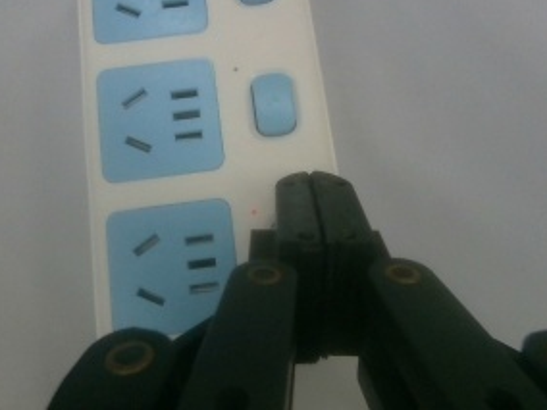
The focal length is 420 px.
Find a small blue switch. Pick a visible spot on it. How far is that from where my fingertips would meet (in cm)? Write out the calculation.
Where the fingertips would meet: pixel (305, 203), depth: about 11.2 cm
Small blue switch: pixel (272, 87), depth: about 12.1 cm
Forward = object depth - fingertip depth = 12.1 - 11.2 = 0.9 cm
Right of the fingertips: about -0.9 cm
Down from the fingertips: about -3.3 cm
Distance = sqrt(forward^2 + right^2 + down^2) = sqrt(0.9^2 + (-0.9)^2 + (-3.3)^2) = 3.5 cm
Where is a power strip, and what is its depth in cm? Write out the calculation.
Position in the image: (207, 124)
Opposite edges: (85, 143), (327, 130)
Size in pixels = sqrt((327 - 85)^2 + (143 - 130)^2) = 242 px
Physical size: about 6.9 cm
Depth = focal length * physical size / size in pixels = 420 * 6.9 / 242 = 12.0 cm
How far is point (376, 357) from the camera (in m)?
0.069
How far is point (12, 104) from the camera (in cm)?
15.1
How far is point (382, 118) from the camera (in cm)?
15.3
